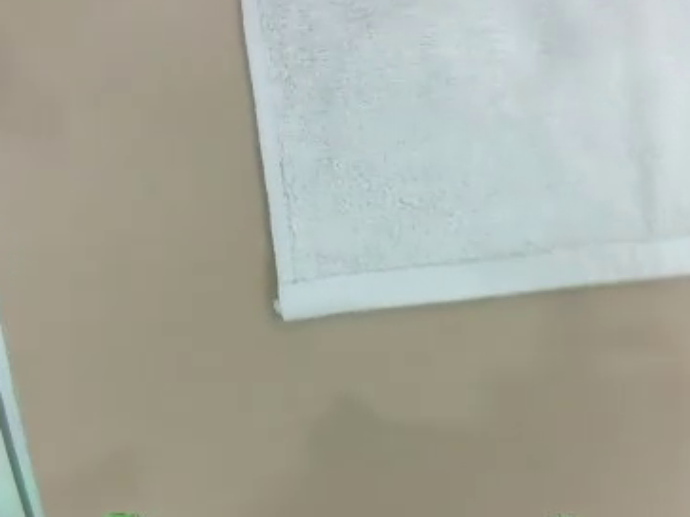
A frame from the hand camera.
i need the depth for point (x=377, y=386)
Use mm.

293

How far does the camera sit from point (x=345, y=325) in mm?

287

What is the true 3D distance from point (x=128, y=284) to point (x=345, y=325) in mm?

92

